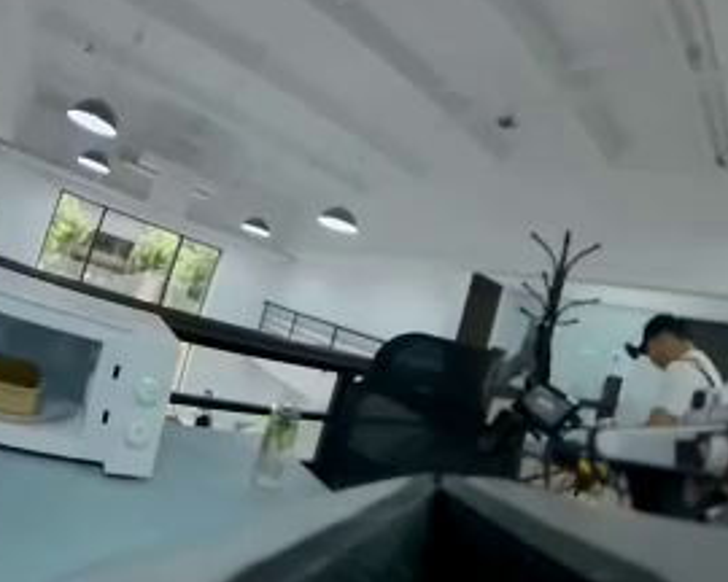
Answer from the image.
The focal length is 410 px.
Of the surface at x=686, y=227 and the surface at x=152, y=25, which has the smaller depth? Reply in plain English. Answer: Of the surface at x=686, y=227 and the surface at x=152, y=25, the one in front from the camera's view is the surface at x=686, y=227.
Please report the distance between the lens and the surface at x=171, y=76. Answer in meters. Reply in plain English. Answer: The surface at x=171, y=76 sits 4.9m from the camera.
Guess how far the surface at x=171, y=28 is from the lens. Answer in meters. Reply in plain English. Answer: The camera is separated from the surface at x=171, y=28 by 3.9m.
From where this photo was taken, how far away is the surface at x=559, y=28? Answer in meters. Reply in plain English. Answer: The estimated depth of the surface at x=559, y=28 from the camera is 2.6m.
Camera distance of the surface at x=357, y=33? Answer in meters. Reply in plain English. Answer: From the viewpoint of this photo, the surface at x=357, y=33 is 3.4m away.
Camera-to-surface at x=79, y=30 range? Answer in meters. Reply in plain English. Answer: The range from the camera to the surface at x=79, y=30 is 4.2m.
